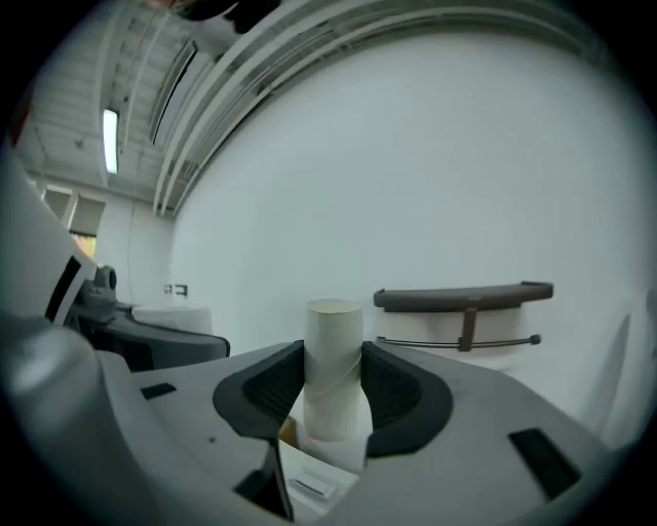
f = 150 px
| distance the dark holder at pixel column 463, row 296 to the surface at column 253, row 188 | 86.4 centimeters |
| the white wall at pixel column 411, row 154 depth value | 32.1 centimeters |
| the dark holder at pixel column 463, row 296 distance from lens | 17.1 centimeters |
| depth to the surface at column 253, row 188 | 67.1 centimeters |
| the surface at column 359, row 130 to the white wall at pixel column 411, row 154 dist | 20.8 centimeters |
